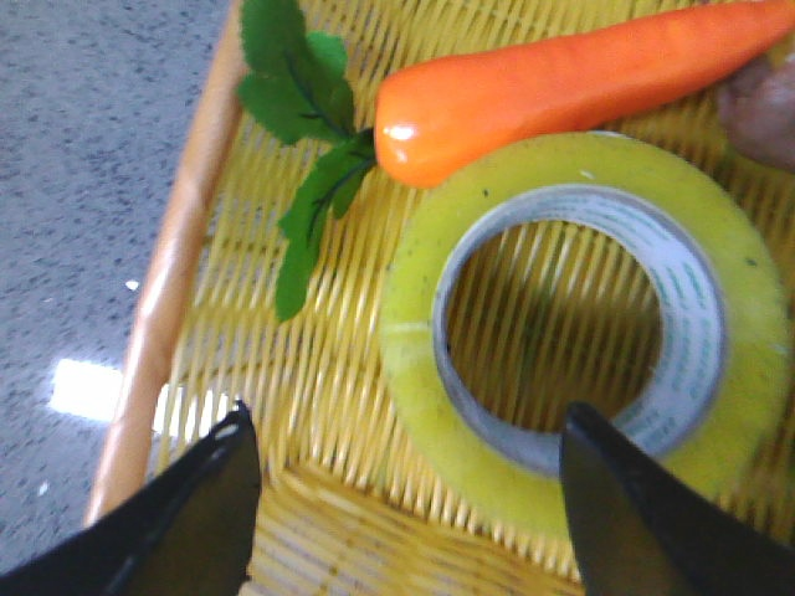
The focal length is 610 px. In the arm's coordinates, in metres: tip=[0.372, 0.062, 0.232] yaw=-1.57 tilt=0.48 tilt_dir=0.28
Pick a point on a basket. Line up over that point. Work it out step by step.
Basket: at (360, 518)
Spot straight below the gripper: (435, 413)
Error right in the picture ≈ -0.030 m
Error up in the picture ≈ -0.038 m
Picture right, in the arm's axes = (cos(yaw), sin(yaw)) = (cos(-1.57), sin(-1.57)) = (0.001, -1.000)
Picture up, in the arm's axes = (-sin(yaw), cos(yaw)) = (1.000, 0.001)
Move = error right × picture right + error up × picture up = -0.030 × (0.001, -1.000) + (-0.038) × (1.000, 0.001) = (-0.038, 0.030) m
Target = tip + move = (0.372, 0.062) + (-0.038, 0.030) = (0.334, 0.092) m
Length of the move = √((-0.038)² + 0.030²) = 0.048 m
Lined up before moving (within 0.02 m)? 0.048 ≥ 0.02, so no
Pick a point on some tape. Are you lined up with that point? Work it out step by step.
Tape: at (711, 400)
Spot straight below the gripper: (435, 413)
Error right in the picture ≈ 0.078 m
Error up in the picture ≈ 0.002 m
Picture right, in the arm's axes = (cos(yaw), sin(yaw)) = (cos(-1.57), sin(-1.57)) = (0.001, -1.000)
Picture up, in the arm's axes = (-sin(yaw), cos(yaw)) = (1.000, 0.001)
Move = error right × picture right + error up × picture up = 0.078 × (0.001, -1.000) + 0.002 × (1.000, 0.001) = (0.002, -0.078) m
Target = tip + move = (0.372, 0.062) + (0.002, -0.078) = (0.374, -0.016) m
Length of the move = √(0.002² + (-0.078)²) = 0.078 m
Lined up (within 0.02 m)? 0.078 ≥ 0.02, so no
